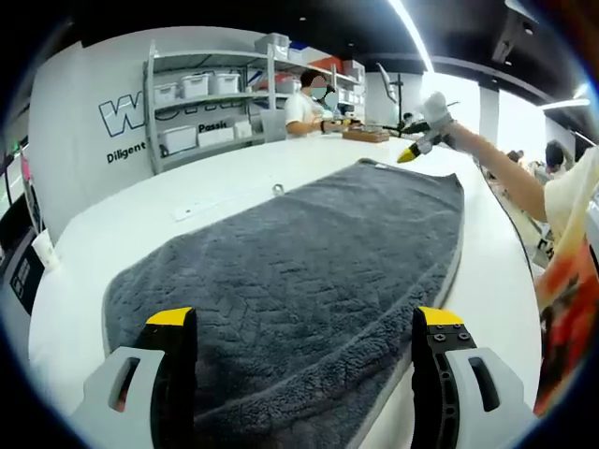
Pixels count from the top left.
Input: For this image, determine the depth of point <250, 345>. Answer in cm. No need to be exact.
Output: 12
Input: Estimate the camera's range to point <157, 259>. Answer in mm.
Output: 207
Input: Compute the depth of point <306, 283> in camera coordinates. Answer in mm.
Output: 179
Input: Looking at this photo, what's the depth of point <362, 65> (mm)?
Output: 3985
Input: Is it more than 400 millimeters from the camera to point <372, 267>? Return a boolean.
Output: false
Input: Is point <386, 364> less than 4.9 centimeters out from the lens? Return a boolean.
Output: false
